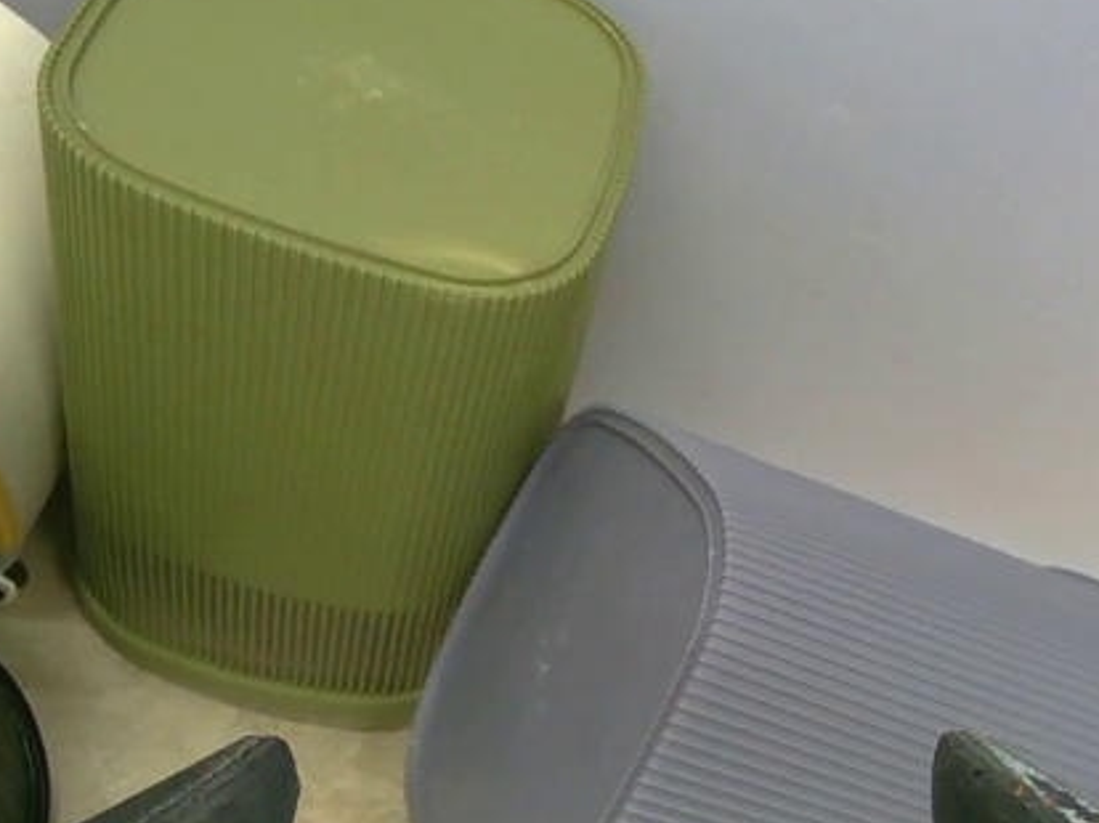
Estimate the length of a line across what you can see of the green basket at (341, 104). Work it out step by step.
Physical size: about 19.3 cm
Opposite edges: (56, 242), (568, 382)
Apparent size = sqrt((568 - 56)^2 + (382 - 242)^2) = 531 px
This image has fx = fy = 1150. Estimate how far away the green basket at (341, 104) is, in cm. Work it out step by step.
Distance = focal length * physical size / apparent size = 1150 * 19.3 / 531 = 41.8 cm
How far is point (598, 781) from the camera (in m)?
0.389
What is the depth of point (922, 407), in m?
0.736
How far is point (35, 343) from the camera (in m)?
0.459
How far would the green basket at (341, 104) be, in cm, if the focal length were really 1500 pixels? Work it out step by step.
Distance = focal length * physical size / apparent size = 1500 * 19.3 / 531 = 54.5 cm
